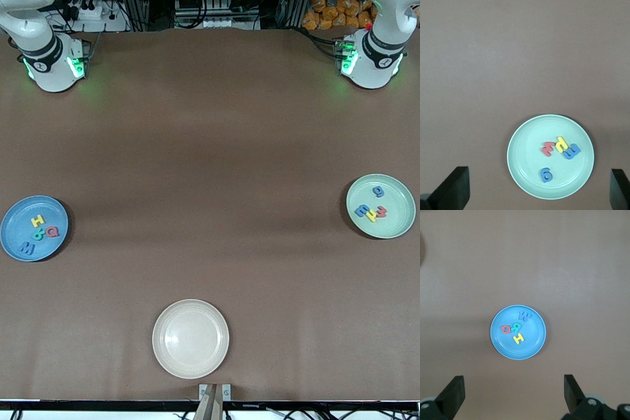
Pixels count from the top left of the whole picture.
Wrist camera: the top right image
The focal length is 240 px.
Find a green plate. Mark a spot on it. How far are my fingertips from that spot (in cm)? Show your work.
Where the fingertips would meet: at (540, 180), depth: about 16.4 cm
Green plate: at (522, 162), depth: about 56.8 cm
Ahead = object depth - fingertip depth = 56.8 - 16.4 = 40.4 cm
Right of the fingertips: about -6.7 cm
Down from the fingertips: about 10.8 cm
Total distance = sqrt(ahead^2 + right^2 + down^2) = sqrt(40.4^2 + (-6.7)^2 + 10.8^2) = 42.4 cm
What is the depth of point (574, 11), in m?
0.56
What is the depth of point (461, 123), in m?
0.57
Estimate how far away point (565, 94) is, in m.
0.57
